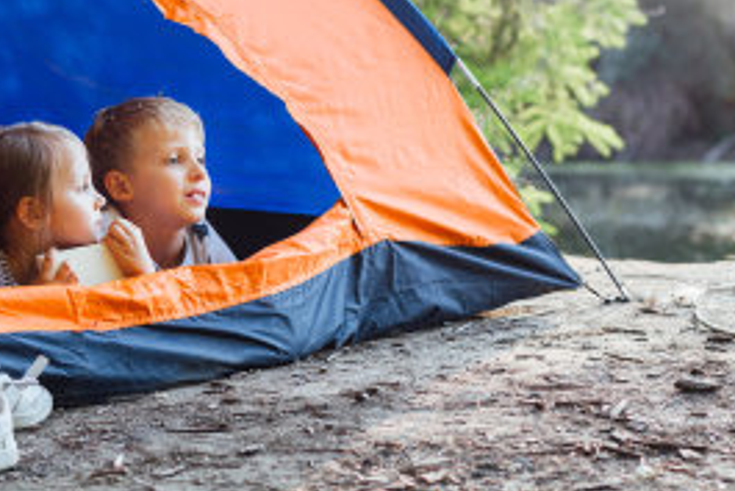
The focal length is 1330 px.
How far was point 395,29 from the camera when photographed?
3835 mm

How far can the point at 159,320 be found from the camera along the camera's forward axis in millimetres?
3103

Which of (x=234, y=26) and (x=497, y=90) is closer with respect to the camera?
(x=234, y=26)

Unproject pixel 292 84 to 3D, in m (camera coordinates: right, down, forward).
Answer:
(-0.20, -0.43, 3.53)

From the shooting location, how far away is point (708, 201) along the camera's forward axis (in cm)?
1275

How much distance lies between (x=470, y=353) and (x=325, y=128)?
2.34 feet

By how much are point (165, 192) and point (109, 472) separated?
133 centimetres

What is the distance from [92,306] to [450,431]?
2.89ft

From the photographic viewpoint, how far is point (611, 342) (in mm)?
3447

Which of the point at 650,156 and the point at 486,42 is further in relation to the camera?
the point at 650,156

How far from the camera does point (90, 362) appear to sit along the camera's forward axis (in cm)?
295

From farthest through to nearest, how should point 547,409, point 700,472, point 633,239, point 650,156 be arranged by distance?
point 650,156
point 633,239
point 547,409
point 700,472

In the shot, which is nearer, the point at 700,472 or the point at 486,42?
the point at 700,472

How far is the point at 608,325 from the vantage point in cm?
367

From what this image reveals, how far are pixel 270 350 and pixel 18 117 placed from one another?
176 cm

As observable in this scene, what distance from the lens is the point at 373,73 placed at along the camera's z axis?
12.3ft

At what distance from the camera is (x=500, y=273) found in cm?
388

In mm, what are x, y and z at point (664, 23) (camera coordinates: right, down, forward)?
(4127, -3102, 18760)

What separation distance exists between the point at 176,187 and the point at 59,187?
1.23ft

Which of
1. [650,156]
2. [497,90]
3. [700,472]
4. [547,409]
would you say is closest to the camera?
[700,472]

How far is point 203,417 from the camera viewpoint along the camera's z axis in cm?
282

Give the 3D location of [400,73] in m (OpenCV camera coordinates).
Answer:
(0.09, -0.49, 3.81)

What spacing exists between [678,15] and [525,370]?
16446 millimetres
